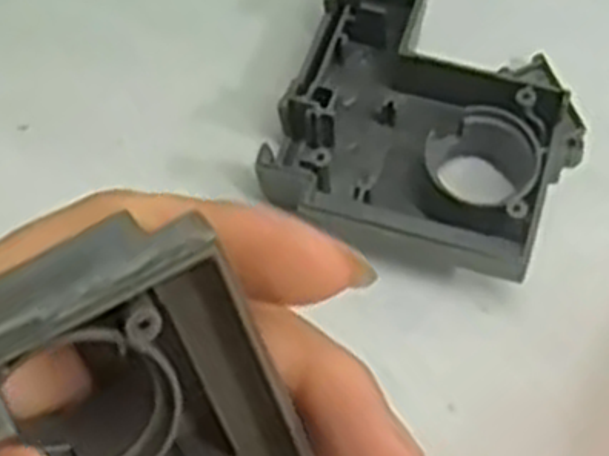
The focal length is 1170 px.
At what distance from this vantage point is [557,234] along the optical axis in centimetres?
33.5

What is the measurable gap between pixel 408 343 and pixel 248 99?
9.0cm

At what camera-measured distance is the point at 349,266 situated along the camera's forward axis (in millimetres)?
178

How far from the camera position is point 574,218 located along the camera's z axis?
0.338m

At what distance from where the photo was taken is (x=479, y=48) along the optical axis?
1.166 feet

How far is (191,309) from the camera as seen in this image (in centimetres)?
17.9

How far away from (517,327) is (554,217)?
3.7 centimetres

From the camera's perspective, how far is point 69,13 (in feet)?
1.188

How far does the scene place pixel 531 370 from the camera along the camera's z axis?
31.6cm

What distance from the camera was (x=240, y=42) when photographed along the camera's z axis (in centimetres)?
35.9

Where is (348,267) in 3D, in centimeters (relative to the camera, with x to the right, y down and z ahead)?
(0.7, 0.6, 17.8)

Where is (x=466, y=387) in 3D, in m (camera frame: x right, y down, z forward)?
(0.043, 0.042, 0.314)

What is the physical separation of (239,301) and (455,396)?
15.0 cm

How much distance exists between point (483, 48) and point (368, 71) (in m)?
0.036

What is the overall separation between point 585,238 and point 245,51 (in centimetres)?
11.5

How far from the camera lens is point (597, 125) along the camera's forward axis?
1.148ft

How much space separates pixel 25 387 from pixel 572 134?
0.655ft

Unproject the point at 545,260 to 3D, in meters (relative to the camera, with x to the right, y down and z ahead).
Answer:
(0.067, 0.009, 0.331)
